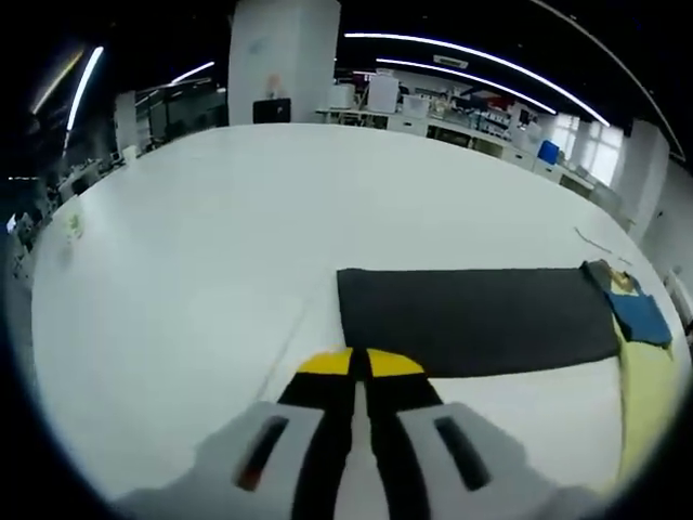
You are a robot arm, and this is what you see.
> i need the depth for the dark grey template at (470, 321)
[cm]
Somewhere near 15.2 centimetres.
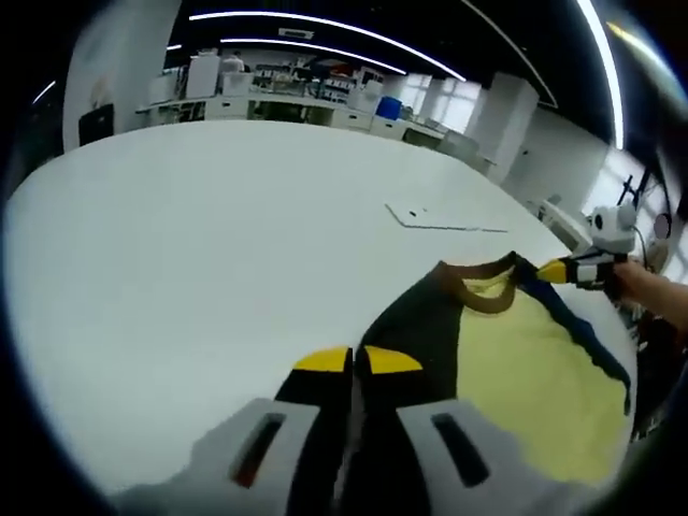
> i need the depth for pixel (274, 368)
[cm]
Somewhere near 11.5 centimetres.
